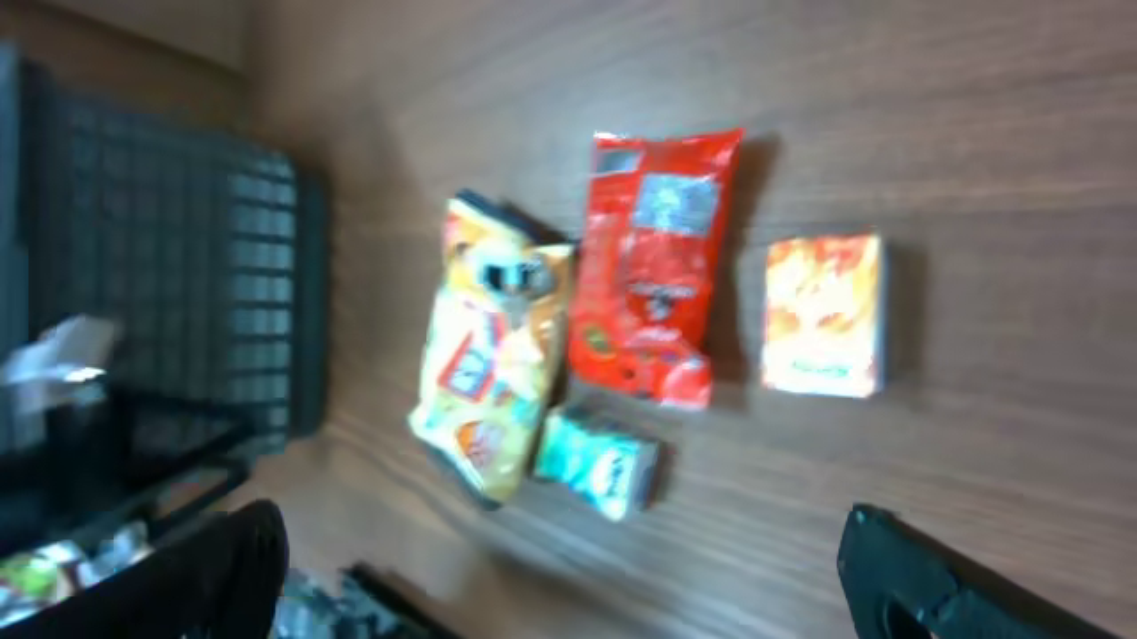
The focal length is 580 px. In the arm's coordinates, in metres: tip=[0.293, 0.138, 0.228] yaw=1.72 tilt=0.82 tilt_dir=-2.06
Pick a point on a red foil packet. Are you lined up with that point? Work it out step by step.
Red foil packet: pixel (661, 178)
Going straight down, the gripper lands at: (887, 400)
Gap right in the image ≈ -0.105 m
Gap up in the image ≈ 0.118 m
Image right, in the arm's axes = (cos(yaw), sin(yaw)) = (cos(1.72), sin(1.72)) = (-0.149, 0.989)
Image up, in the arm's axes = (-sin(yaw), cos(yaw)) = (-0.989, -0.149)
Move = gap right × image right + gap up × image up = -0.105 × (-0.149, 0.989) + 0.118 × (-0.989, -0.149) = (-0.101, -0.121) m
New position = tip + move = (0.293, 0.138) + (-0.101, -0.121) = (0.192, 0.017) m
Distance to move = √((-0.101)² + (-0.121)²) = 0.158 m
Lined up (within 0.02 m)? 0.158 ≥ 0.02, so no
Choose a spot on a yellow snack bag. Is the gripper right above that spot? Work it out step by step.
Yellow snack bag: pixel (494, 338)
Going straight down, the gripper lands at: (887, 400)
Gap right in the image ≈ -0.261 m
Gap up in the image ≈ 0.026 m
Image right, in the arm's axes = (cos(yaw), sin(yaw)) = (cos(1.72), sin(1.72)) = (-0.149, 0.989)
Image up, in the arm's axes = (-sin(yaw), cos(yaw)) = (-0.989, -0.149)
Move = gap right × image right + gap up × image up = -0.261 × (-0.149, 0.989) + 0.026 × (-0.989, -0.149) = (0.013, -0.262) m
New position = tip + move = (0.293, 0.138) + (0.013, -0.262) = (0.306, -0.124) m
Distance to move = √(0.013² + (-0.262)²) = 0.262 m
Lined up (within 0.02 m)? 0.262 ≥ 0.02, so no
